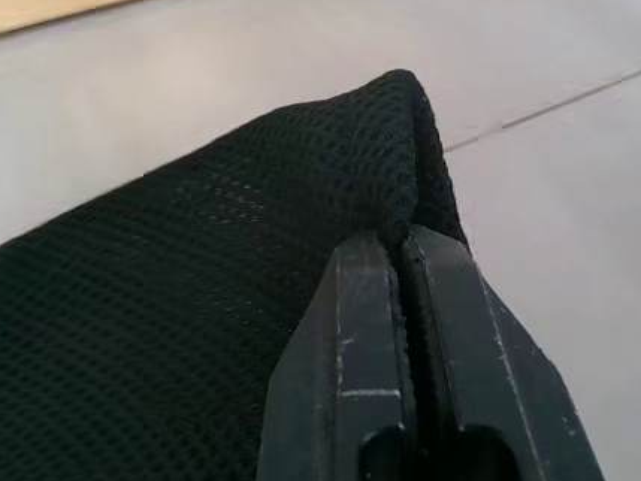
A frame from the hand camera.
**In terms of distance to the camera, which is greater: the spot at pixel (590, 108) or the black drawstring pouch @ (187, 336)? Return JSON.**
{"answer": "spot at pixel (590, 108)"}

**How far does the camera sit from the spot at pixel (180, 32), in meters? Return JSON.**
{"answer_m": 0.246}

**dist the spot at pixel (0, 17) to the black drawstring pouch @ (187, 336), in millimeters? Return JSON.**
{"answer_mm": 182}

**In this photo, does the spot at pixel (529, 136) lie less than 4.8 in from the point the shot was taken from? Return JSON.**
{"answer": false}

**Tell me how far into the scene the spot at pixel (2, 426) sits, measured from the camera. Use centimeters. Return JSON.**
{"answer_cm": 12.4}

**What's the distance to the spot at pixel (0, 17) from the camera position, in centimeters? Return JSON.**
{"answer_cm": 22.7}

